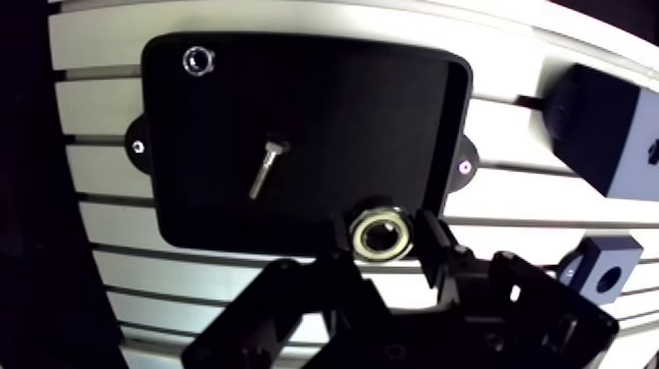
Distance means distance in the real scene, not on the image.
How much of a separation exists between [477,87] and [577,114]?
0.077 meters

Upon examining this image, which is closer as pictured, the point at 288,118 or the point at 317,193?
the point at 288,118

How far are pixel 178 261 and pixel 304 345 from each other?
5.75 inches

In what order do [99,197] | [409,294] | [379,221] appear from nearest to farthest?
[379,221], [99,197], [409,294]

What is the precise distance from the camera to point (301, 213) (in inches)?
10.15

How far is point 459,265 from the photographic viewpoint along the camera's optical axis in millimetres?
124

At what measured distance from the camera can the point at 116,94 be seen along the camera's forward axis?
0.226 m

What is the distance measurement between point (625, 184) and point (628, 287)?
0.855 ft

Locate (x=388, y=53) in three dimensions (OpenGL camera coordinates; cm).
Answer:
(4.3, 8.0, -21.0)

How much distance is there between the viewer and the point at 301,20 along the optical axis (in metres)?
0.207

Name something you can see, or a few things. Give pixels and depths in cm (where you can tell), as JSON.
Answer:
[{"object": "tray", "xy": [342, 128], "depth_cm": 23.2}, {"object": "bearing", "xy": [379, 236], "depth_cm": 18.3}, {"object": "bolt", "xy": [265, 169], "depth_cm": 23.6}, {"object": "small ring", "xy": [199, 61]}]

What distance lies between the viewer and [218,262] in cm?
29.4

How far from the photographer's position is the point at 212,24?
20.7 cm

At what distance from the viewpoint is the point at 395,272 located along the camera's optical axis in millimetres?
300

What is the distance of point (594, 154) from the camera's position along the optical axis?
0.196 metres

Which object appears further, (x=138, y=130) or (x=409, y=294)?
(x=409, y=294)

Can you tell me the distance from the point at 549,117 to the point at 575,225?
0.127 metres

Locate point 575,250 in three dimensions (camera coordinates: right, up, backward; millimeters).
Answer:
(249, -60, -294)
